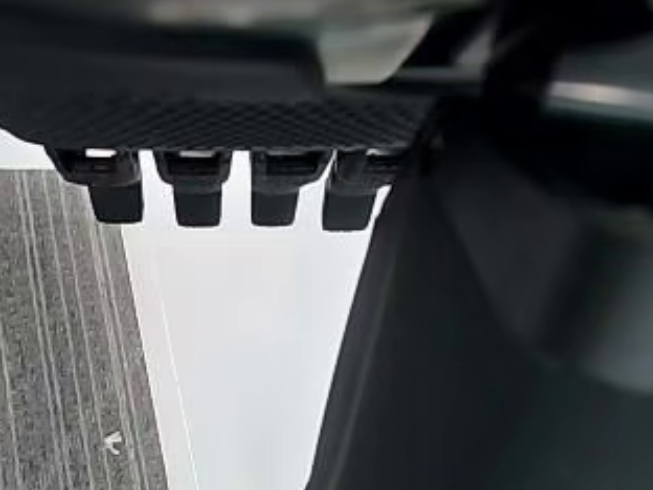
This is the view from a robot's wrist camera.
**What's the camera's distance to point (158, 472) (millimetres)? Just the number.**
585

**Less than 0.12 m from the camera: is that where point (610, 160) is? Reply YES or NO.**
YES

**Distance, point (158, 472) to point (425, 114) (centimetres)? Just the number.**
60.2

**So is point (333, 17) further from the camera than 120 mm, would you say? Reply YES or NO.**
NO

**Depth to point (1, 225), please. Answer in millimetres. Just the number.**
609

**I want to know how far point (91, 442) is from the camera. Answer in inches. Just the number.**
22.3

